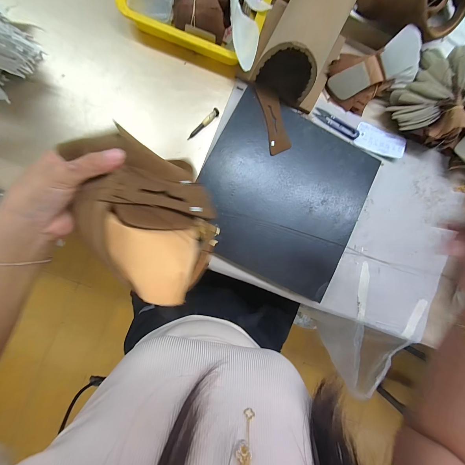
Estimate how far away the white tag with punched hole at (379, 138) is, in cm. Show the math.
Opposite edges: (356, 130), (405, 150)
True span ≈ 10.8 cm
Span in pixels = √((405 − 356)² + (150 − 130)²) = 53 px
Focal length ≈ 230 px
Distance = focal length × true span ÷ span in pixels = 230 × 10.8 ÷ 53 = 46.9 cm
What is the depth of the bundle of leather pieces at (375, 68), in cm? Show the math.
Opposite edges: (329, 96), (421, 35)
True span ≈ 21.0 cm
Span in pixels = √((421 − 329)² + (96 − 35)²) = 110 px
Distance = focal length × true span ÷ span in pixels = 230 × 21.0 ÷ 110 = 43.9 cm
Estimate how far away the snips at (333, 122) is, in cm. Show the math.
Opposite edges: (314, 110), (358, 137)
True span ≈ 10.4 cm
Span in pixels = √((358 − 314)² + (137 − 110)²) = 52 px
Distance = focal length × true span ÷ span in pixels = 230 × 10.4 ÷ 52 = 46.0 cm
